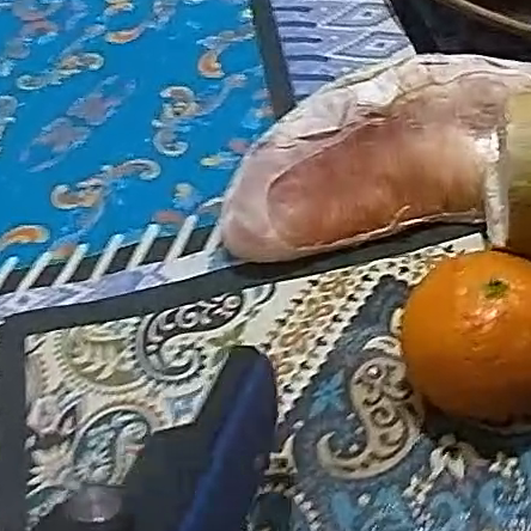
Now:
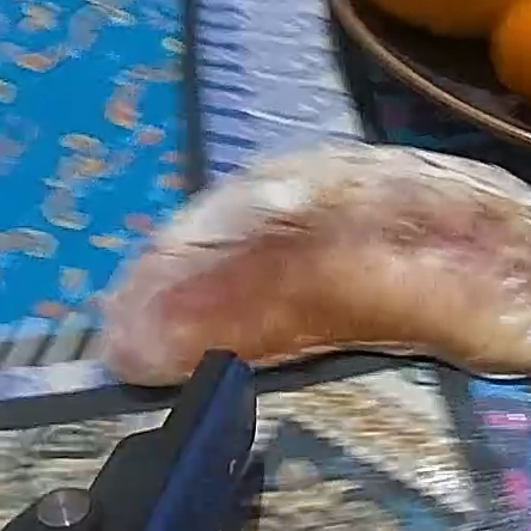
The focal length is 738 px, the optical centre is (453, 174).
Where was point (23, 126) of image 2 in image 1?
[119, 84]
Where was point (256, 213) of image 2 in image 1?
[351, 108]
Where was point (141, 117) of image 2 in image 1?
[229, 69]
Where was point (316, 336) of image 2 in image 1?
[410, 209]
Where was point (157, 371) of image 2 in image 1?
[274, 246]
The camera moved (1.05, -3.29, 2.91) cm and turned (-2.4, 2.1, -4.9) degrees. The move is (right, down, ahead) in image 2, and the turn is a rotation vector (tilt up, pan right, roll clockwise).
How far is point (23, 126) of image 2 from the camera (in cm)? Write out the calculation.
Match in image 1: (119, 84)
Lens distortion: too large to triangulate
Depth ≈ 18.1 cm
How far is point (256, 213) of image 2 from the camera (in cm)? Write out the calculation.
Match in image 1: (351, 108)
Lens distortion: too large to triangulate
Depth ≈ 14.2 cm
